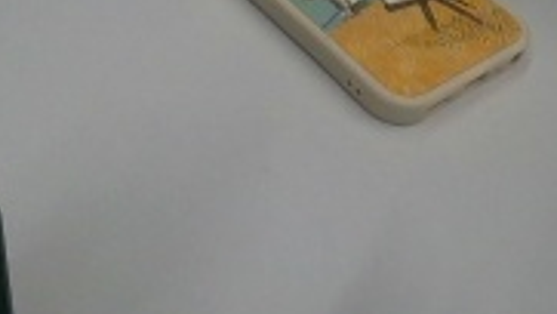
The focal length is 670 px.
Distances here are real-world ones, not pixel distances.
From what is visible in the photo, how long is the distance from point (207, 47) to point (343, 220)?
8.8 cm

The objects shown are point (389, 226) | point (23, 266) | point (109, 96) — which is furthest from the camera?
point (109, 96)

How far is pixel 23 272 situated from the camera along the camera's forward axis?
19.2 cm

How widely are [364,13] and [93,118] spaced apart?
108mm

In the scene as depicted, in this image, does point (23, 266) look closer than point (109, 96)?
Yes

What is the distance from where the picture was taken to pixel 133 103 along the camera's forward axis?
0.773 feet

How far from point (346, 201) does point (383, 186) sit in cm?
1.5

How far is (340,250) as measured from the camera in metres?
0.21

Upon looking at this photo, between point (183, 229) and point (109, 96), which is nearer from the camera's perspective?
point (183, 229)

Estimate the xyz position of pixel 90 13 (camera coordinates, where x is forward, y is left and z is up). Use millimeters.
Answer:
(261, 73, 55)

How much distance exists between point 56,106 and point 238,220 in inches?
3.03

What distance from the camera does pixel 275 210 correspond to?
214 millimetres

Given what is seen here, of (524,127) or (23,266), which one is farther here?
(524,127)

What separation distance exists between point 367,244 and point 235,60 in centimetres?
8.9

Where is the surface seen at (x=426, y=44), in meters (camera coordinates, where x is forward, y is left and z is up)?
(0.251, -0.055, 0.042)

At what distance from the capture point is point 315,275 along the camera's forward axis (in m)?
0.20

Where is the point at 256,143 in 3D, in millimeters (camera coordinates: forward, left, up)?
(230, 7, 5)

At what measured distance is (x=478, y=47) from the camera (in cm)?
25.3

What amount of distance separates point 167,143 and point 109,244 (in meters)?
0.04

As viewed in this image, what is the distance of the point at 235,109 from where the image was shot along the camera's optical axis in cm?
23.8

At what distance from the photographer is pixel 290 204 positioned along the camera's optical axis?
21.6cm

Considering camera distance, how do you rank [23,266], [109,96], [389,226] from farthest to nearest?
[109,96] > [389,226] > [23,266]

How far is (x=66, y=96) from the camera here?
9.20 inches
